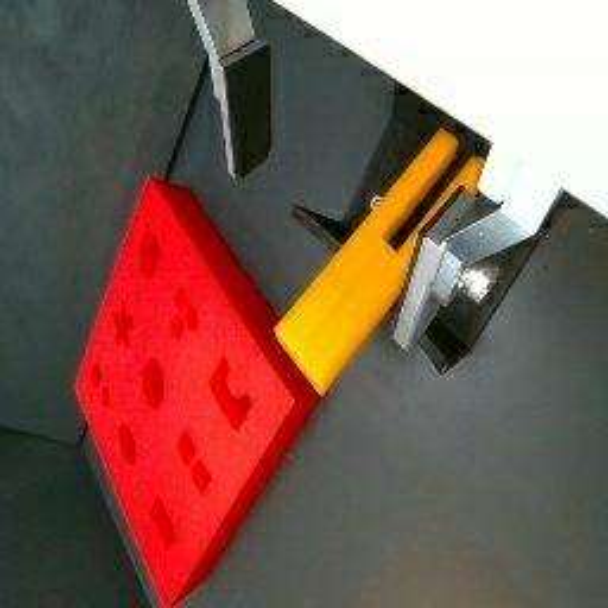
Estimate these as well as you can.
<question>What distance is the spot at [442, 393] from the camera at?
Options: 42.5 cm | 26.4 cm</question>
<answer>26.4 cm</answer>
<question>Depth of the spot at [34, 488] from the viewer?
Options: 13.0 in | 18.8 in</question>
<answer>18.8 in</answer>
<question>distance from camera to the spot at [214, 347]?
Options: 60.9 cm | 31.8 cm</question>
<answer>31.8 cm</answer>
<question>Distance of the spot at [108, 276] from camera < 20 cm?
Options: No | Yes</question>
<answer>No</answer>
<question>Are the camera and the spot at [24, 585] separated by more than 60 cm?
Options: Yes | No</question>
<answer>No</answer>
